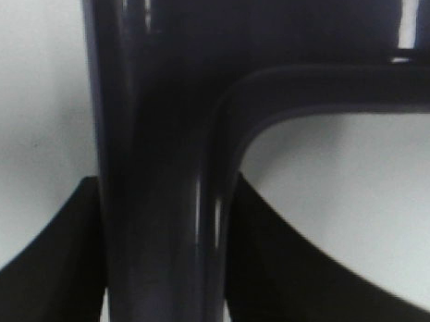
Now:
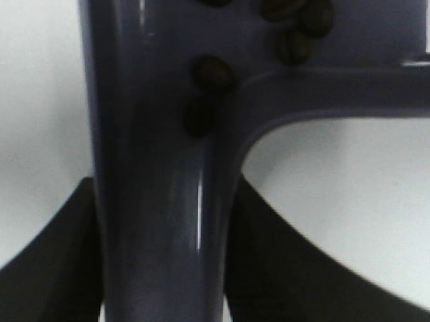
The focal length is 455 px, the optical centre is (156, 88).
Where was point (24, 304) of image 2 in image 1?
on the gripper
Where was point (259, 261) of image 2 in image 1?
on the gripper
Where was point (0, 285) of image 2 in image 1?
on the gripper
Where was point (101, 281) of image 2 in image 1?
on the gripper
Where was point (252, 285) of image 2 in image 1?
on the gripper
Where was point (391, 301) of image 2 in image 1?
on the gripper
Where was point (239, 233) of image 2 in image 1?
on the gripper
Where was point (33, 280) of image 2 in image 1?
on the gripper
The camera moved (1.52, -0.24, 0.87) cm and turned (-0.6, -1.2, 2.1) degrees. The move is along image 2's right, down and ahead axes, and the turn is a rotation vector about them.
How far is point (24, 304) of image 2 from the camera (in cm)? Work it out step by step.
In image 1: it moves with the camera, so can't triangulate
Depth ≈ 6.6 cm
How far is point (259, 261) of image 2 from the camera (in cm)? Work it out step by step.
In image 1: it moves with the camera, so can't triangulate
Depth ≈ 8.7 cm
